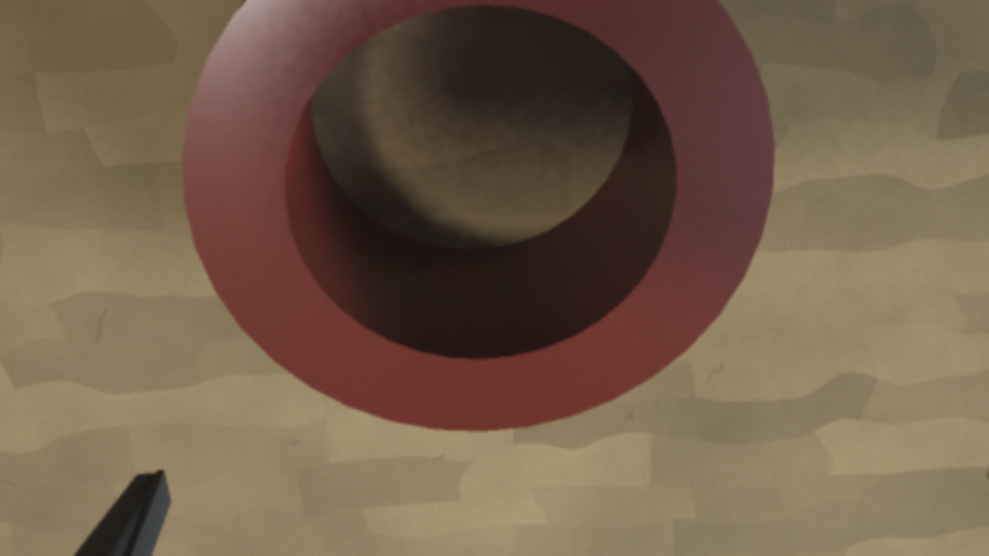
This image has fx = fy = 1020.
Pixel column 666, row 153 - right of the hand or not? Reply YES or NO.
YES
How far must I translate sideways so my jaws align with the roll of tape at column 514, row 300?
0.4 centimeters to the left
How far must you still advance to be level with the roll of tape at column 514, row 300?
Approx. 9.9 centimeters
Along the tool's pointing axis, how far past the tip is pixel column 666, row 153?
Approx. 8.8 centimeters
